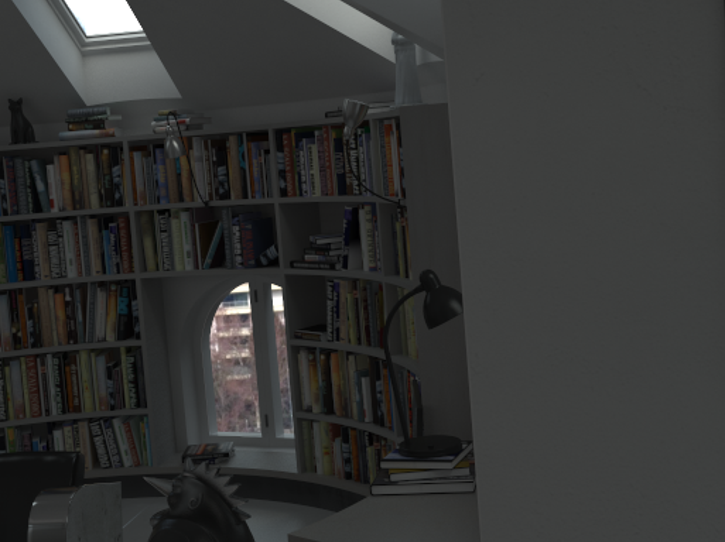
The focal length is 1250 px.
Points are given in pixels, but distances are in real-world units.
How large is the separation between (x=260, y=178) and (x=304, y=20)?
3.51ft

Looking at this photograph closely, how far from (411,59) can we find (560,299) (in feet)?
11.0

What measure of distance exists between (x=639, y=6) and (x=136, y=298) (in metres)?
5.18

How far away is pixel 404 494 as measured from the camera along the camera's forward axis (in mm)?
4390

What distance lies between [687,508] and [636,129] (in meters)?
0.73

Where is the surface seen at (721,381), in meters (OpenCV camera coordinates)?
(0.68, 0.21, 2.35)

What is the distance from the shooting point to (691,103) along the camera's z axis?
230 cm

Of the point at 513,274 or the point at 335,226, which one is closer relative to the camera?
the point at 513,274

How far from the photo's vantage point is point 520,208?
7.81 feet

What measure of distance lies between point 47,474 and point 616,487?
3.48 meters

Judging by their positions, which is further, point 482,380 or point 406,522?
point 406,522

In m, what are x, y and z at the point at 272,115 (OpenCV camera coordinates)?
(-0.51, -0.88, 7.01)

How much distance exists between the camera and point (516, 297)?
7.88 ft

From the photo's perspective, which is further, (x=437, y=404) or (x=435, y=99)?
(x=435, y=99)

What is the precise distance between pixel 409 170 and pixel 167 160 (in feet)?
7.84

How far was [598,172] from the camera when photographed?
235 cm

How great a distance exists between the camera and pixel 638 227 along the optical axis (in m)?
2.34

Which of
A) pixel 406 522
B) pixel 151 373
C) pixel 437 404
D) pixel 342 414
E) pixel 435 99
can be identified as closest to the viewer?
pixel 406 522

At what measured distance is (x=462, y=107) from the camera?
7.80ft

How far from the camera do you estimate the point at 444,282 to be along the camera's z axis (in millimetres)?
4973

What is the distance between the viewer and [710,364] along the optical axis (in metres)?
2.35

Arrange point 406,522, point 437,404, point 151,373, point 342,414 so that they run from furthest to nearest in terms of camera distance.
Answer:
point 151,373
point 342,414
point 437,404
point 406,522

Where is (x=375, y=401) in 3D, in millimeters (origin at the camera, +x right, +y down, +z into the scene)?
(64, 647, 6251)
